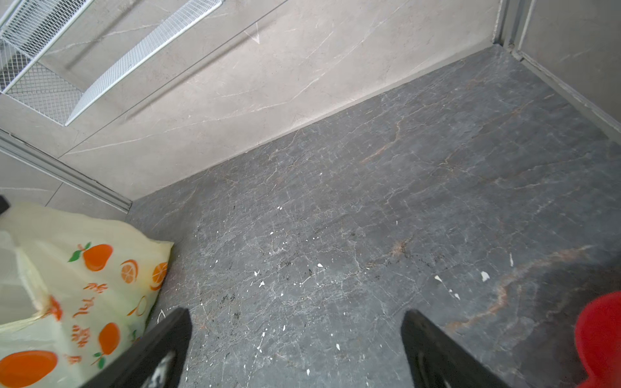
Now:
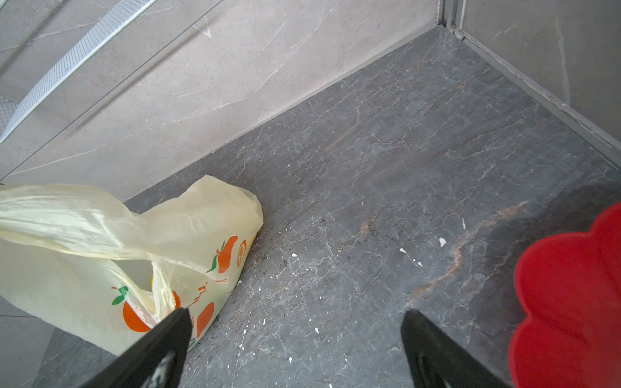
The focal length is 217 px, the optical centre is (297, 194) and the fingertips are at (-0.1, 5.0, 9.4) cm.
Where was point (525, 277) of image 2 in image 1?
[587, 332]
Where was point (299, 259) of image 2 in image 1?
[324, 270]
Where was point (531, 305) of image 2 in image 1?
[593, 365]
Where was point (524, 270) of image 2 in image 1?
[587, 324]
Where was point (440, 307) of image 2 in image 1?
[478, 346]
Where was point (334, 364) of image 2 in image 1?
[354, 386]
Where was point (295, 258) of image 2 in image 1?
[320, 268]
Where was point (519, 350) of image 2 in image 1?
out of view
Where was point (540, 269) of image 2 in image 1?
[607, 326]
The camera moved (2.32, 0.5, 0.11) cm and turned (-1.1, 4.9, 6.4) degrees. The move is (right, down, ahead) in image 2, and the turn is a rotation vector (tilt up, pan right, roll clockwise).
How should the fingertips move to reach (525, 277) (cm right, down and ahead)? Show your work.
Same point in image 1: (587, 332)
Lens distortion: small
With the camera's turn undone = (587, 332) rotated by (1.1, -4.9, -6.4) degrees = (549, 284)
Shift in x = 549 - 525 = 24 px
Pixels from centre = 549 - 297 = 252 px
Depth = (focal length * move right - pixels from centre * move ahead) / shift = (217 * 2.32 - 252 * 0.11) / 24 = (503.44 - 27.72) / 24 = 475.72 / 24 = 19.8 cm
Right of the camera ≈ 20.8 cm
Down from the camera ≈ 7.1 cm
From the fingertips = (right, down, depth) - fingertips = (20.8, 7.1, 19.8) - (-0.1, 5.0, 9.4) = (20.9, 2.1, 10.4) cm
Between the fingers? no
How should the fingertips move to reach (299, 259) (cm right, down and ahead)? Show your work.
Same point in image 1: (324, 270)
Lens distortion: small
With the camera's turn undone = (324, 270) rotated by (1.1, -4.9, -6.4) degrees = (313, 262)
Shift in x = 313 - 299 = 14 px
Pixels from centre = 313 - 297 = 16 px
Depth = (focal length * move right - pixels from centre * move ahead) / shift = (217 * 2.32 - 16 * 0.11) / 14 = (503.44 - 1.76) / 14 = 501.68 / 14 = 35.8 cm
Right of the camera ≈ 0.3 cm
Down from the camera ≈ 10.0 cm
From the fingertips = (right, down, depth) - fingertips = (0.3, 10.0, 35.8) - (-0.1, 5.0, 9.4) = (0.4, 5.0, 26.4) cm
Between the fingers? no
